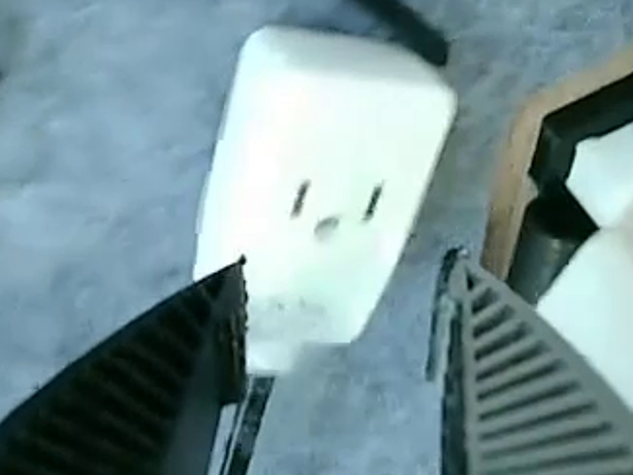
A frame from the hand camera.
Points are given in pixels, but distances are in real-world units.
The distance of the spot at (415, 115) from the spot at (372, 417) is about 3 inches.
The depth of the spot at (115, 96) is 6 inches.
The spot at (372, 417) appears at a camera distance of 8 inches.
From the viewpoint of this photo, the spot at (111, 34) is 6 inches away.
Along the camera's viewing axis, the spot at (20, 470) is 4 inches out.
